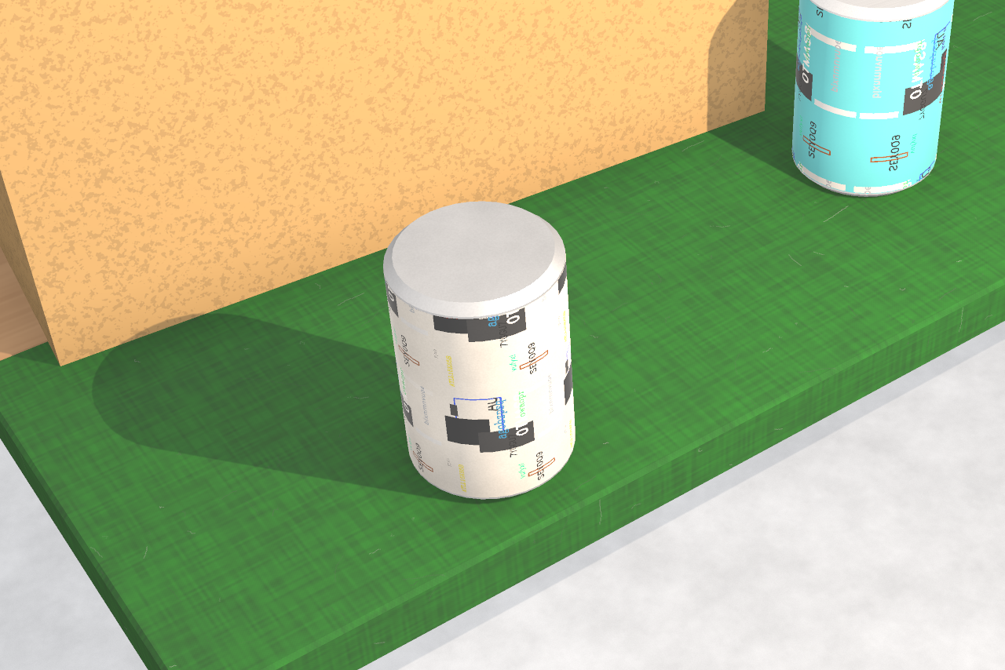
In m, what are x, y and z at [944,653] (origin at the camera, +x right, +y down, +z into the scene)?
(0.412, 0.297, 1.655)

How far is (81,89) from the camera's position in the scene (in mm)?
769

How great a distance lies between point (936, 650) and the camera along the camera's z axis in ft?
5.440

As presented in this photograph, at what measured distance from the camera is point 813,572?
1.740m

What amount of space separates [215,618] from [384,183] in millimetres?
252

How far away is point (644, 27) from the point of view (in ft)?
2.946

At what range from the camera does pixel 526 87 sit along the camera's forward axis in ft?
2.901

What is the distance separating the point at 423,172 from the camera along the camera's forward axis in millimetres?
884

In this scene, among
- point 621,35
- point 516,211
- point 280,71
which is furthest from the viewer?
point 621,35

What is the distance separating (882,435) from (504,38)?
112.1 cm

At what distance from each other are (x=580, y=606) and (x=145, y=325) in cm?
94.3

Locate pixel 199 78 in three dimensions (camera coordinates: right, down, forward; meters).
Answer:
(-0.135, -0.115, 0.793)

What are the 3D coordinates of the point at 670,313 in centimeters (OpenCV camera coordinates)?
(8.0, -1.0, 84.8)

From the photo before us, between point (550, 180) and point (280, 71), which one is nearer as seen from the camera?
point (280, 71)

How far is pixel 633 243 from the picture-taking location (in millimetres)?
890

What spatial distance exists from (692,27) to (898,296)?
7.09 inches

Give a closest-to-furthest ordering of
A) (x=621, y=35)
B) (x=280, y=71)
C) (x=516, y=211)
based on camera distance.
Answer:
(x=516, y=211) < (x=280, y=71) < (x=621, y=35)

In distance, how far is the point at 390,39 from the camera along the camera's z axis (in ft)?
2.722

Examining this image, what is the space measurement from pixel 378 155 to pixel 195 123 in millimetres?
99

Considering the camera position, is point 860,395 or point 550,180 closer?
point 860,395

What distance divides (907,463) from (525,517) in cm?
116.7

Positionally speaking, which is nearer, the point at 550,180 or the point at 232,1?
the point at 232,1

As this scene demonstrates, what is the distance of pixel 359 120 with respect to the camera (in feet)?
2.781
